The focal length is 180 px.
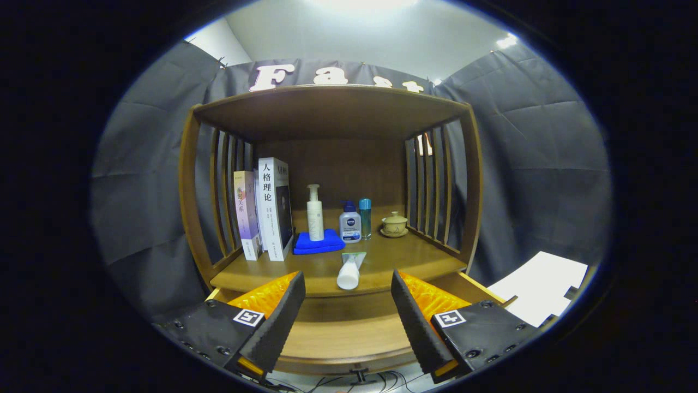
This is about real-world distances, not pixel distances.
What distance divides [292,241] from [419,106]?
1.678 feet

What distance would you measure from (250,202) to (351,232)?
28.2 cm

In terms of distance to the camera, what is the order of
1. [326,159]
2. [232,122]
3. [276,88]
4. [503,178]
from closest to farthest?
[276,88] → [232,122] → [326,159] → [503,178]

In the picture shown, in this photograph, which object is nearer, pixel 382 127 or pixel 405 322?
pixel 405 322

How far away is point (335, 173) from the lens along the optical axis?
0.587 metres

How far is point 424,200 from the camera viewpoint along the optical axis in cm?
49.5

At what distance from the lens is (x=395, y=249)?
44.1 cm

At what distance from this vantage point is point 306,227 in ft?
1.907

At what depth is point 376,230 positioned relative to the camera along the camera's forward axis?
0.625 metres

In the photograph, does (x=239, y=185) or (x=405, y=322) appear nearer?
(x=405, y=322)

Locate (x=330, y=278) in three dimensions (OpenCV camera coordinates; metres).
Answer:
(-0.043, 0.161, 0.309)

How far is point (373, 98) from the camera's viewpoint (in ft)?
0.936

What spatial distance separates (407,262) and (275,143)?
567 millimetres

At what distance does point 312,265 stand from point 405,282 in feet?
0.932

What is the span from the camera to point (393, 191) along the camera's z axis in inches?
24.74

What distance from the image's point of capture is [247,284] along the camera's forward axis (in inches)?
10.21

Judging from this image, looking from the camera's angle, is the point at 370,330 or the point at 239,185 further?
the point at 239,185

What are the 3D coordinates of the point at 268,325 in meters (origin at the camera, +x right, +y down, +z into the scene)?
(-0.043, 0.070, 0.061)

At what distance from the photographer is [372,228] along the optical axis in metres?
0.626

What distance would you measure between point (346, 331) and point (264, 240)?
1.037ft

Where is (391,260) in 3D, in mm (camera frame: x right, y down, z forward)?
(86, 146, 379)

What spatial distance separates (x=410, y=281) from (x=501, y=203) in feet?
3.517

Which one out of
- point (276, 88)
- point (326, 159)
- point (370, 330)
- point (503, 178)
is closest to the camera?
point (276, 88)
